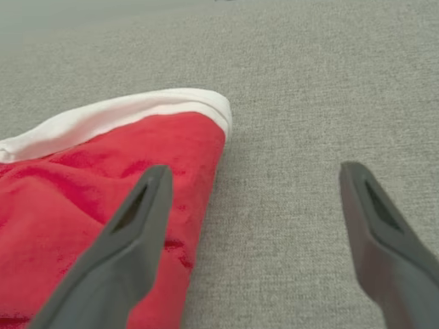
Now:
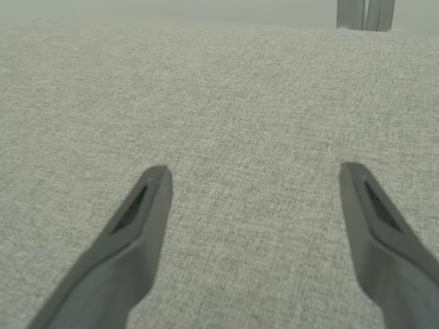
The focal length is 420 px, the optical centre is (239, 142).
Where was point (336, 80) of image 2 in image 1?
[181, 44]
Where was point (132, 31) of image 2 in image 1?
[39, 43]
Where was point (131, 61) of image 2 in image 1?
[43, 65]
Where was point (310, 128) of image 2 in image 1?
[163, 77]
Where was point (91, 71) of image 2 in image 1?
[16, 78]
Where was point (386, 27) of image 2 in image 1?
out of view
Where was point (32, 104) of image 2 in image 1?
out of view
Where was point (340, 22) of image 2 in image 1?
out of view
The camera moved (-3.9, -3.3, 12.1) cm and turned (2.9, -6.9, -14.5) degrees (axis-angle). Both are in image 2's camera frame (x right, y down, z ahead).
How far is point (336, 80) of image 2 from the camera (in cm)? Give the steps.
Match in image 1: (181, 44)
Lens distortion: small
With the camera's turn undone = (181, 44) rotated by (-2.9, 6.9, 14.5) degrees = (255, 62)
Parallax in x = 255 - 336 = -81 px
Pixels from centre = 255 - 239 = 16 px
Depth = (focal length · move right - pixels from centre · move ahead) / parallax = (420 · (-3.9) - 16 · 12.1) / (-81) = (-1638 - 193.6) / (-81) = -1831.6 / (-81) = 22.6 cm
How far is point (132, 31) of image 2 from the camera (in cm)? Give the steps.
Match in image 1: (39, 43)
Lens distortion: small
With the camera's turn undone = (39, 43) rotated by (-2.9, 6.9, 14.5) degrees = (126, 31)
Parallax in x = 126 - 132 = -6 px, too small to triangulate
Estimated depth ≈ 31.6 cm
